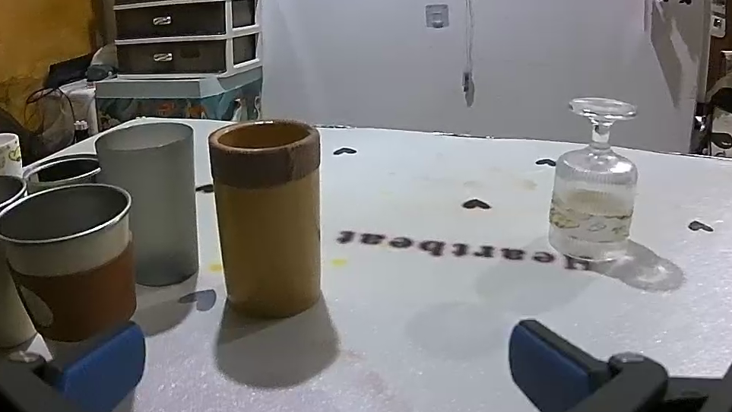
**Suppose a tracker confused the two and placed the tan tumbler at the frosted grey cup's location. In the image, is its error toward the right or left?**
Left

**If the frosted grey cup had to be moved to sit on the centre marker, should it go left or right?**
Right

